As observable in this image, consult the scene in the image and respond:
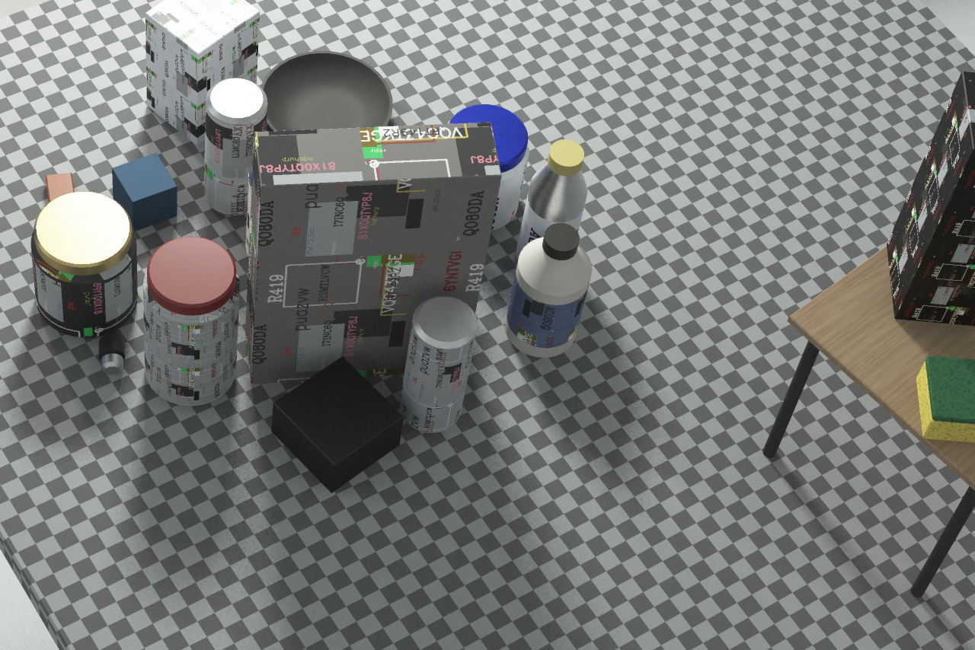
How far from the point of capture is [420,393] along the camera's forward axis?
1.80 m

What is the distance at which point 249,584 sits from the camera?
174.4 centimetres

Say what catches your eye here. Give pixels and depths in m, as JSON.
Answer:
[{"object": "can", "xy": [231, 141], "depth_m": 1.871}, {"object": "box", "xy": [196, 56], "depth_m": 1.904}]

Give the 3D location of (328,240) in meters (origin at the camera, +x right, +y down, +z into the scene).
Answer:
(-0.125, -0.066, 1.706)

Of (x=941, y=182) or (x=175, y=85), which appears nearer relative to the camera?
(x=941, y=182)

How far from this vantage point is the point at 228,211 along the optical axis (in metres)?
1.95

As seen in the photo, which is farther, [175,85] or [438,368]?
[175,85]

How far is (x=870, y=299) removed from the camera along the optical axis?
1740 mm

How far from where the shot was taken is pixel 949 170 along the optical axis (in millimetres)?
1615

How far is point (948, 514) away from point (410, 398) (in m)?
0.47

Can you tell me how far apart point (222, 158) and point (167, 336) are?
210 mm

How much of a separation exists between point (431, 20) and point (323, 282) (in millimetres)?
468

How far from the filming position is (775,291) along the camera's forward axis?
1981 millimetres

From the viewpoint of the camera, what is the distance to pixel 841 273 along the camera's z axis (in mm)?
2003

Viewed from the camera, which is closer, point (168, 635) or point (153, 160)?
point (168, 635)

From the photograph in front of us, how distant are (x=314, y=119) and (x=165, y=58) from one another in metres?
0.16

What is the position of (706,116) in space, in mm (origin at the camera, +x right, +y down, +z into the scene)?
(212, -203, 2097)

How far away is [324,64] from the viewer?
205.5 cm
